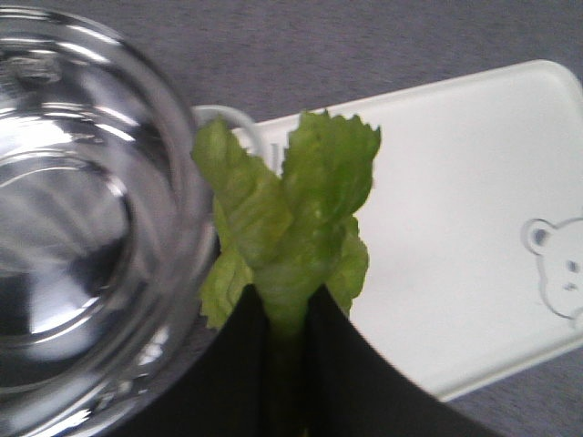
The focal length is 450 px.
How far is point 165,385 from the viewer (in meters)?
0.33

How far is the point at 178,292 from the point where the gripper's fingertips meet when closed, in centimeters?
12.5

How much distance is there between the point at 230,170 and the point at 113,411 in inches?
7.55

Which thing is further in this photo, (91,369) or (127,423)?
(91,369)

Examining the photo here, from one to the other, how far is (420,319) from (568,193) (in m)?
0.20

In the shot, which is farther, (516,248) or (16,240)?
(516,248)

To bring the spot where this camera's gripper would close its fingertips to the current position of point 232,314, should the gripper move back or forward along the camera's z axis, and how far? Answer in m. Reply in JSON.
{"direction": "back", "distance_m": 0.022}

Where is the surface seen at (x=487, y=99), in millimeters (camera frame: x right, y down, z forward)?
(206, -100, 450)

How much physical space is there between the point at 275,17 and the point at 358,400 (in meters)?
0.45

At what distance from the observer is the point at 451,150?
42.7cm

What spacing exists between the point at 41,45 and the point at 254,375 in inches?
10.84

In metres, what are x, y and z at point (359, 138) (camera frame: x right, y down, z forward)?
(0.021, -0.016, 0.118)

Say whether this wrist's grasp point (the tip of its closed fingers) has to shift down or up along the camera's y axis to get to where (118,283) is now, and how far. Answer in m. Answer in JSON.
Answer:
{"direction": "down", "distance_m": 0.027}

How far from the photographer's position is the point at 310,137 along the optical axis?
0.363 feet

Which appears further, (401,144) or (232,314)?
(401,144)

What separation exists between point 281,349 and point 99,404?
0.17 m

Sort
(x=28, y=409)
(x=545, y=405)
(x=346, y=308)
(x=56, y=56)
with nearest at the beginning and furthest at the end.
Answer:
1. (x=346, y=308)
2. (x=28, y=409)
3. (x=56, y=56)
4. (x=545, y=405)

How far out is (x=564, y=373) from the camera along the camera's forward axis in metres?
0.37

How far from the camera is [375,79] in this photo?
1.459 feet

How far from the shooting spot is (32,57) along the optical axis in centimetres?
28.3

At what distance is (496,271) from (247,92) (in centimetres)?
27.3

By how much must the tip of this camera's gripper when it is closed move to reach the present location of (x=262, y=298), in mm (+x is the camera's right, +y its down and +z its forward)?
(-4, -8, -17)

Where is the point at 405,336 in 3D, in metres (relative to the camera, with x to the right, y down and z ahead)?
(0.101, 0.109, 0.364)

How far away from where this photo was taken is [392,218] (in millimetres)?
397

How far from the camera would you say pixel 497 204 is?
0.41 meters

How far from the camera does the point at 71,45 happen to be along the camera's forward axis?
27.5 cm

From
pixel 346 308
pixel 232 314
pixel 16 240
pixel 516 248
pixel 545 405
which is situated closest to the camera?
pixel 232 314
